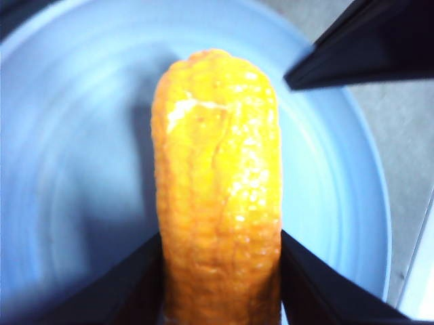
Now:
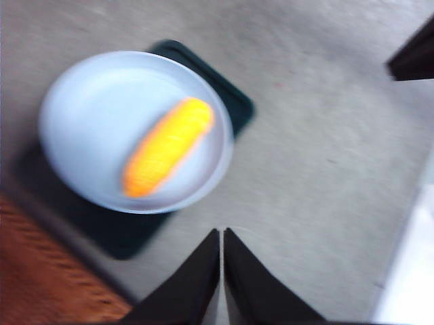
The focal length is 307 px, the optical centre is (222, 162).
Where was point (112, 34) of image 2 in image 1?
out of view
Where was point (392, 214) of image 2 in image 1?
[417, 186]
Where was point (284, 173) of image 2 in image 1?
hidden
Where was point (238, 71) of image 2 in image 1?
out of view
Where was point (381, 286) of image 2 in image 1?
[408, 279]
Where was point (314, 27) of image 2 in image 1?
out of view
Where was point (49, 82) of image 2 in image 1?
out of view
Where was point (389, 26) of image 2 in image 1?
out of view
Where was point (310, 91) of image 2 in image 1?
[316, 22]
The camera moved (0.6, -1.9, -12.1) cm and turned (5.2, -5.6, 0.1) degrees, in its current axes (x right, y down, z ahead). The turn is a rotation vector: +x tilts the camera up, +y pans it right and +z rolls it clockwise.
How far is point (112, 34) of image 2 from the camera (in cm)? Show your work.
In image 1: out of view, so can't triangulate
Depth by eye ≈ 42.7 cm
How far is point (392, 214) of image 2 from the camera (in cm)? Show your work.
In image 1: (417, 186)
Lens distortion: small
Corrected for the turn = (417, 186) rotated by (-5.2, 5.6, -0.1) degrees = (465, 217)
Shift in x = 465 − 392 = 73 px
Pixels from centre = 465 − 222 = 243 px
Depth = (focal length × move right − pixels from centre × move ahead) / shift = (307 × 0.6 − 243 × (-12.1)) / 73 = (184.2 − (-2940.3)) / 73 = 3124.5 / 73 = 42.8 cm
